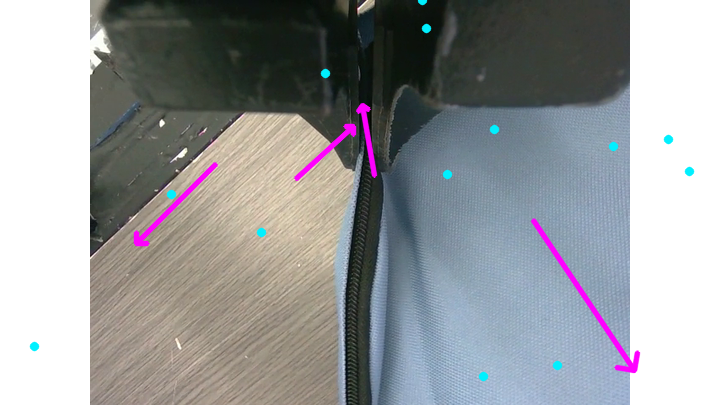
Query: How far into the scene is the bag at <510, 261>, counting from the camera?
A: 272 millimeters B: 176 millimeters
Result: B
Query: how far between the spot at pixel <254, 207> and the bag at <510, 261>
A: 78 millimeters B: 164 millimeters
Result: B
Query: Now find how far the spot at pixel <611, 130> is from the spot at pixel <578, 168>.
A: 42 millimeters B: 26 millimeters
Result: B
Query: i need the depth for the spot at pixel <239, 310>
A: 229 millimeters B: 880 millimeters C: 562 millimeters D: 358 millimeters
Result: A
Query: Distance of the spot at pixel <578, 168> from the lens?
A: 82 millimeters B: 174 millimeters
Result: B
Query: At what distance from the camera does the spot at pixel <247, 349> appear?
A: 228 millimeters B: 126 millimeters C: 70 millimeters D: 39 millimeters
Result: A
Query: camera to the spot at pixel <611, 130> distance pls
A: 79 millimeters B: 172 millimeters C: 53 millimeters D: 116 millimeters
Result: B
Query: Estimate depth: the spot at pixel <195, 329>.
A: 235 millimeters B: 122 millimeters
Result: A
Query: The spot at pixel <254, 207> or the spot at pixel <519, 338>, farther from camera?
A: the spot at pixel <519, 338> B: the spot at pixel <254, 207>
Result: B
